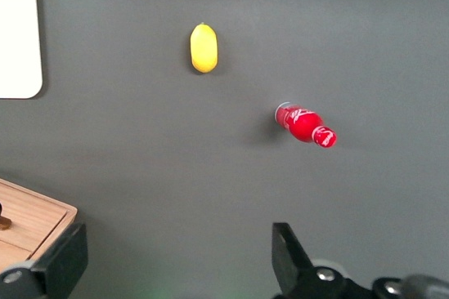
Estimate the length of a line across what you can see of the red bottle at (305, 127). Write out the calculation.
Physical size ≈ 4.9 cm
Endpoints: (300, 140), (312, 111)
Size in pixels = √((312 - 300)² + (140 - 111)²) = 31 px
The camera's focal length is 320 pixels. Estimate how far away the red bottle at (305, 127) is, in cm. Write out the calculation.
Distance = focal length × physical size / size in pixels = 320 × 4.9 / 31 = 50.6 cm
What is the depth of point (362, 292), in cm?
9.6
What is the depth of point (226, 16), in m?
0.570
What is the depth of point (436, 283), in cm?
10.9
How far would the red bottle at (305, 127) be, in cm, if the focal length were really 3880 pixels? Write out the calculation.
Distance = focal length × physical size / size in pixels = 3880 × 4.9 / 31 = 613.3 cm
